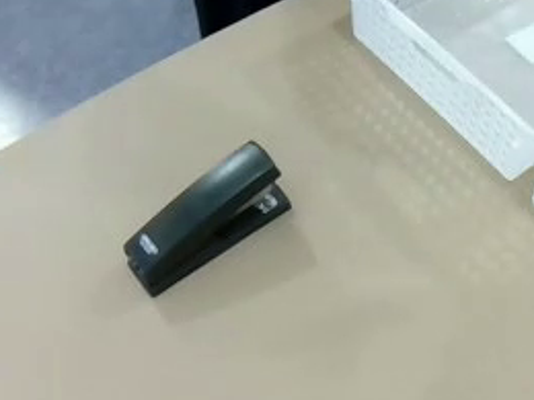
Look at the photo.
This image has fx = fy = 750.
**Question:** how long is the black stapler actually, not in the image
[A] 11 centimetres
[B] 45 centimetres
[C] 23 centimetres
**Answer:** A

